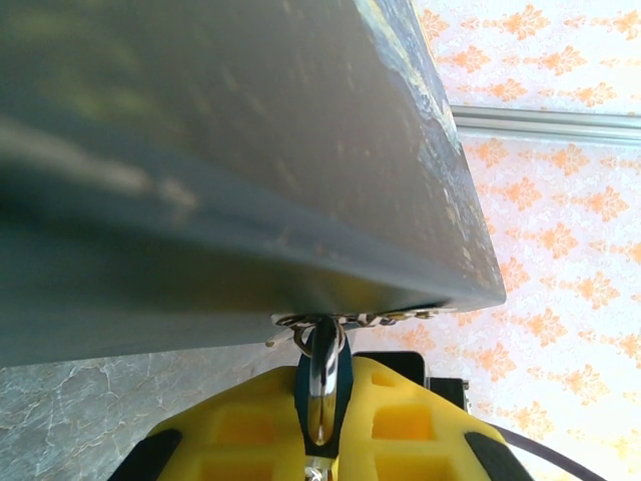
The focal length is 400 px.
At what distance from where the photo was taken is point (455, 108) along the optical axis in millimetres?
709

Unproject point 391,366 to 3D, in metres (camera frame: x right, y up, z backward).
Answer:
(0.040, -0.066, -0.209)

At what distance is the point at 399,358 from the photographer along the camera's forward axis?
21.0cm

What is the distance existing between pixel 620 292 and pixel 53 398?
2.352 feet

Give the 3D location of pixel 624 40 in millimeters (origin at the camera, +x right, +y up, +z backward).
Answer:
(393, 256, -498)

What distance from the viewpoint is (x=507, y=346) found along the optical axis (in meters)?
0.618

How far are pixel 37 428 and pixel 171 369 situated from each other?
0.234 feet

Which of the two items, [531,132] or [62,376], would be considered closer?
[62,376]

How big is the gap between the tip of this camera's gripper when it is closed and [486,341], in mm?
613

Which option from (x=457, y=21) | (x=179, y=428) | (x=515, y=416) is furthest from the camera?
(x=515, y=416)

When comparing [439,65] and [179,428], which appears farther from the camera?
[439,65]

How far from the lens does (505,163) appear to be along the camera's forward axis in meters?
0.689

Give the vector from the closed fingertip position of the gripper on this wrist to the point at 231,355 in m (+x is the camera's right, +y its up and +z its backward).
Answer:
(-0.058, -0.043, -0.174)

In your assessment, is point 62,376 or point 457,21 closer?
point 62,376

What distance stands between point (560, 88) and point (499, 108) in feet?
0.323

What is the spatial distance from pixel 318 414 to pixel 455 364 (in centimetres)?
62.8

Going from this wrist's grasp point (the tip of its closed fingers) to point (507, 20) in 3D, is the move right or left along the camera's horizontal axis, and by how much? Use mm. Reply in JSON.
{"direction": "right", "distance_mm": 250}

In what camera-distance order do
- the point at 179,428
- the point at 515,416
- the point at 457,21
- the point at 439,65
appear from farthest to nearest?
1. the point at 439,65
2. the point at 515,416
3. the point at 457,21
4. the point at 179,428

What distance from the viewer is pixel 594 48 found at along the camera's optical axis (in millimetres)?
520

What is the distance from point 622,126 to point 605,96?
6.4 centimetres

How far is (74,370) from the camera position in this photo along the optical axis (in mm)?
153

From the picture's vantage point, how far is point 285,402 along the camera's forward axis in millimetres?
74

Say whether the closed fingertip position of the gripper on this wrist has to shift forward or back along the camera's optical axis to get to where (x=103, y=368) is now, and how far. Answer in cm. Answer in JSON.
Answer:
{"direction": "forward", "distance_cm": 7.2}

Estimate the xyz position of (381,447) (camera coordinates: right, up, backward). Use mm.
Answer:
(10, -31, -59)

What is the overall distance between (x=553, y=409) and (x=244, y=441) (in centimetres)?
66.0

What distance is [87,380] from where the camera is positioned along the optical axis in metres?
0.159

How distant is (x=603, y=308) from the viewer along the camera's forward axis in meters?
0.593
